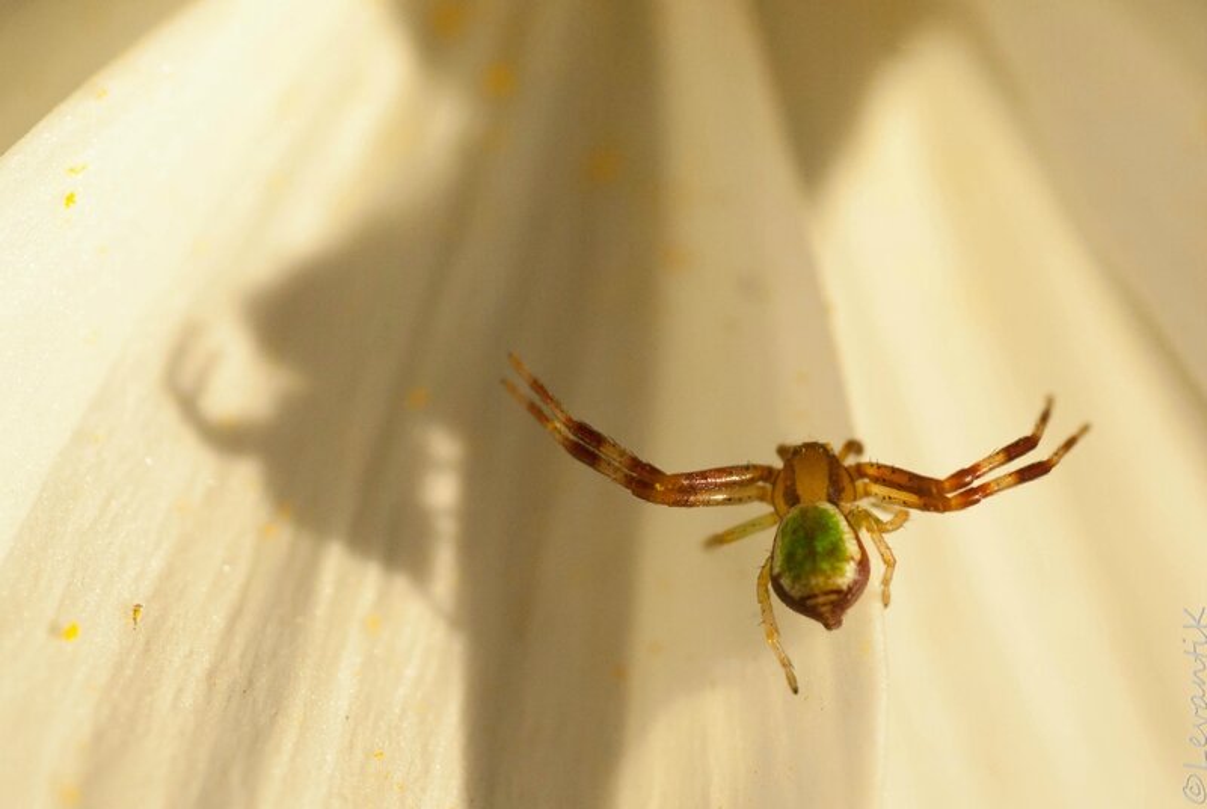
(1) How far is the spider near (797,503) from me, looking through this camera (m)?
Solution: Depth: 0.049 meters.
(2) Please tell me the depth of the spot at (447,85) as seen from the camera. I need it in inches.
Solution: I'd say 1.9 inches.
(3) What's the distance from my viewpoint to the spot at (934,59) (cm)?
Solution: 4.7 centimeters, roughly.
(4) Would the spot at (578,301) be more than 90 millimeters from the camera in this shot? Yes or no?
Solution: no
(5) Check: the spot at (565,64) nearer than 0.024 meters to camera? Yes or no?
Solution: no
